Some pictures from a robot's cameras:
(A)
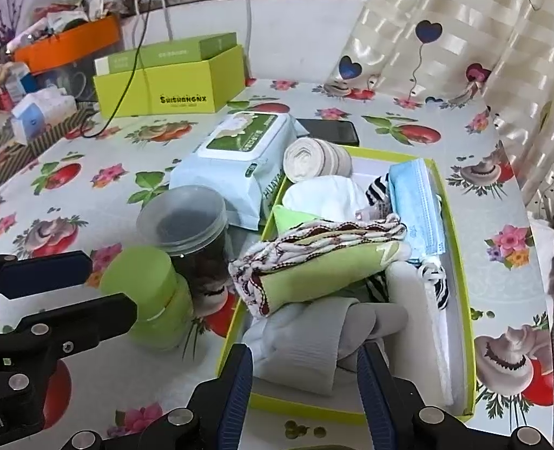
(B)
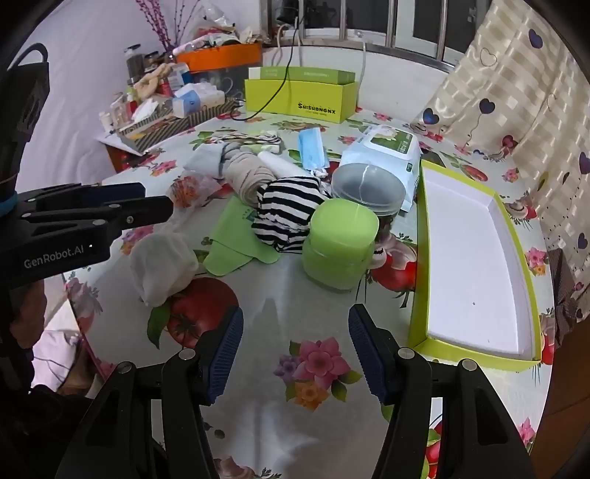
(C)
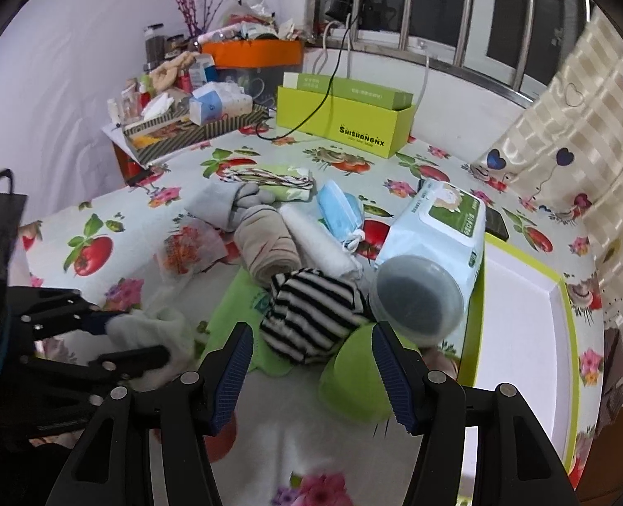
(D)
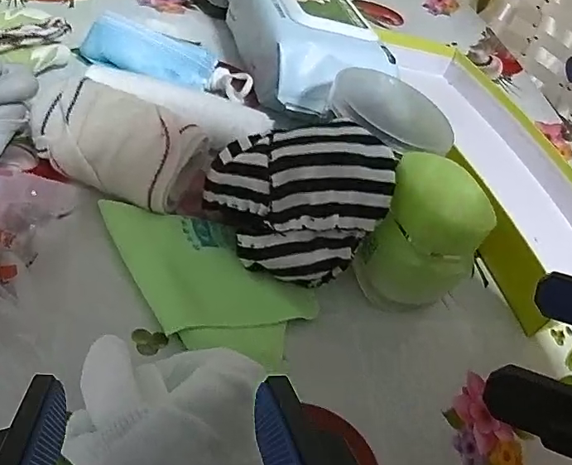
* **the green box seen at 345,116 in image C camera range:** 435 mm.
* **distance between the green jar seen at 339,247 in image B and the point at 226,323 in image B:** 86 mm.
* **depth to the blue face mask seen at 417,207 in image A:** 237 mm.
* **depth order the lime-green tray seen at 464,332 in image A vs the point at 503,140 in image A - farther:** The point at 503,140 in image A.
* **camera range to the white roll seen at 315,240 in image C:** 231 mm.
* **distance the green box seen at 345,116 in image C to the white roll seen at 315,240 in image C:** 327 mm.
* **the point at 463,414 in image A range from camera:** 145 mm.
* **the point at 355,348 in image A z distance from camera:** 166 mm.
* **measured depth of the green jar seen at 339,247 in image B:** 146 mm.
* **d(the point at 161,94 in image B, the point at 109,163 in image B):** 501 mm.
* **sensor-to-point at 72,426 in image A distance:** 173 mm.
